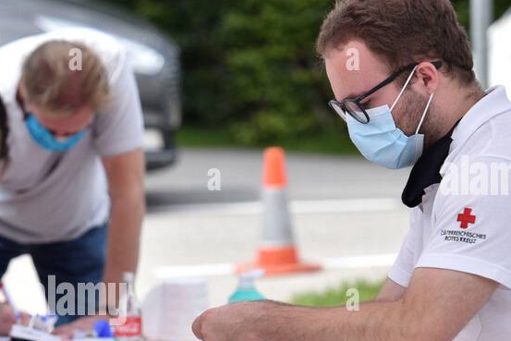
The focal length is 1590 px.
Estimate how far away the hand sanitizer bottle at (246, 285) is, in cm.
509.8
